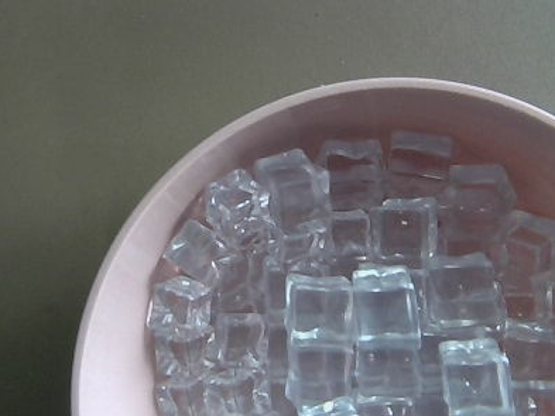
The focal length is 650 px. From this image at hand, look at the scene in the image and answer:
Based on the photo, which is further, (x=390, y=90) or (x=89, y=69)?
(x=89, y=69)

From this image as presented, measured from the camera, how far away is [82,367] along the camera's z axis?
0.674 ft

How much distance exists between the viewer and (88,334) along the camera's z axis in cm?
20.5

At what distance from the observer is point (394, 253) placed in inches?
9.83

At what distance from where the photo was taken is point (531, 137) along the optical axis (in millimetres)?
216

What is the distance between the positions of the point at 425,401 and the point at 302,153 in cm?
10.2

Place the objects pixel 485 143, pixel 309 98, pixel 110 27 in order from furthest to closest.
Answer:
pixel 110 27 → pixel 485 143 → pixel 309 98

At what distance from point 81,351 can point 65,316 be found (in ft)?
0.351

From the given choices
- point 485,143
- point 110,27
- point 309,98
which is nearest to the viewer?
point 309,98

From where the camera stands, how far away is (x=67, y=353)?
1.002 ft

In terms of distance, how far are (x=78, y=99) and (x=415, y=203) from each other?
0.160m

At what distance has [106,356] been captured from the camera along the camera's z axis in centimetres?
22.4

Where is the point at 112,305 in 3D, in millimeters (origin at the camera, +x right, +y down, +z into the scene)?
(-55, 33, 219)

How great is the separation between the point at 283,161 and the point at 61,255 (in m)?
0.122

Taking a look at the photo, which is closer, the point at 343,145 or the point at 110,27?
the point at 343,145

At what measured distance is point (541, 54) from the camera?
0.299m

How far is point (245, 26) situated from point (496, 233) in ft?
0.467

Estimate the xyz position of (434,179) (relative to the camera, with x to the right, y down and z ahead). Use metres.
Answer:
(0.060, -0.011, 0.253)

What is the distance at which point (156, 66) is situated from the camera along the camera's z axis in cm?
29.8

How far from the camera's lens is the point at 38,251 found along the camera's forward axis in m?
0.302

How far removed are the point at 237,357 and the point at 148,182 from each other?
0.094 meters

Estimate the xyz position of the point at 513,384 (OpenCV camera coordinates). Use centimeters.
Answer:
(8.8, 6.5, 25.2)

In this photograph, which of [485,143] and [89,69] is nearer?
[485,143]
